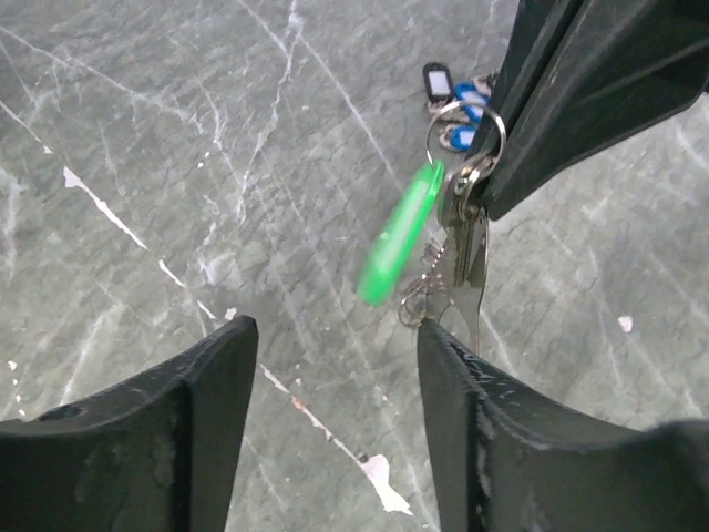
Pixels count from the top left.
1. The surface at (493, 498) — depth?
6.9cm.
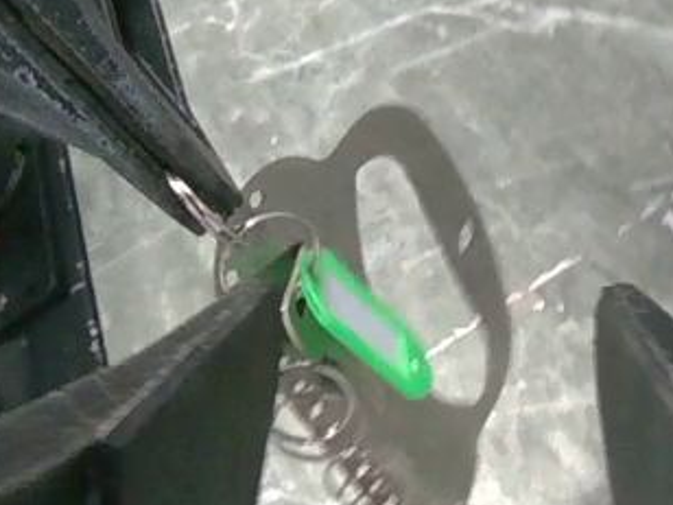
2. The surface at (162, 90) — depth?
19.1cm.
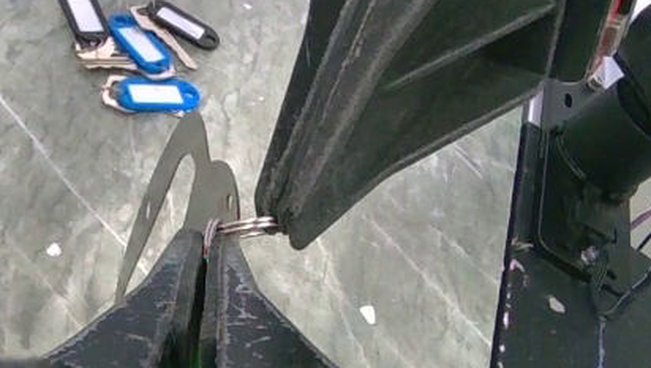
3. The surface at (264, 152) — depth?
38.4cm.
